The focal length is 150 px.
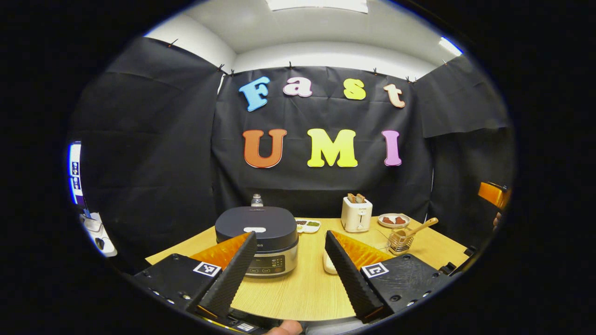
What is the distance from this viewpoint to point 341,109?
0.944 metres

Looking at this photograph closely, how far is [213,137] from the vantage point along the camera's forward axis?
98.0cm

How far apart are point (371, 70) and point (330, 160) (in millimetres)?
1083

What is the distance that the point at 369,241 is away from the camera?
0.495 meters

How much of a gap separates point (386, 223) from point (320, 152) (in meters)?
0.641

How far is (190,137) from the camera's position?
0.803 m

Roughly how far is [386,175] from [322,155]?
18.88 inches

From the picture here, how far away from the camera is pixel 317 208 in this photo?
944mm

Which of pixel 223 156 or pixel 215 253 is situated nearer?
pixel 215 253

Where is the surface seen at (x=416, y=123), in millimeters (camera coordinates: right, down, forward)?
(928, -390, 812)

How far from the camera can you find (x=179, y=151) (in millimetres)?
734

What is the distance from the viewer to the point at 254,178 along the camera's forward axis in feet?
3.177

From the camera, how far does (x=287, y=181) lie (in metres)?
0.959

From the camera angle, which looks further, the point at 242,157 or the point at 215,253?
the point at 242,157

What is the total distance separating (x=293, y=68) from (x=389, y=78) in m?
0.869

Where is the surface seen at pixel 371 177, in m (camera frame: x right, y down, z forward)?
(0.503, 0.075, 0.896)

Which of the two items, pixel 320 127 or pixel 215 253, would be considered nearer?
pixel 215 253
